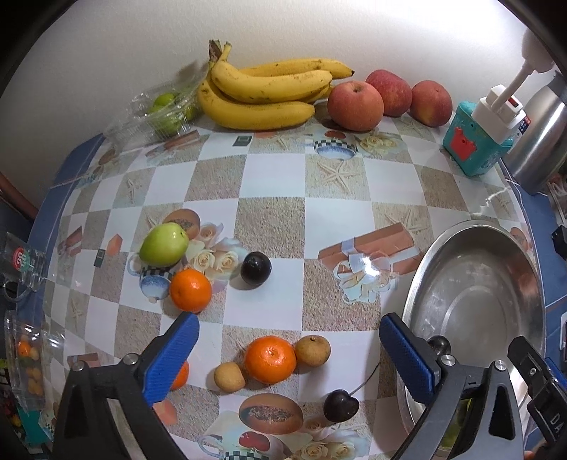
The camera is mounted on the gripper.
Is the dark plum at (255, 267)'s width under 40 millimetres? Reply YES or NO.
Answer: YES
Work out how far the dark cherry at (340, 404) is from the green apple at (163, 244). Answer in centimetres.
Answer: approx 19.6 centimetres
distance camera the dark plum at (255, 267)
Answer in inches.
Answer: 6.6 inches.
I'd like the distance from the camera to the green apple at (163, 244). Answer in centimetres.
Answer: 17.2 centimetres or so.
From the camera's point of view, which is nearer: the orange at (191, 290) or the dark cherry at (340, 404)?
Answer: The dark cherry, I think.
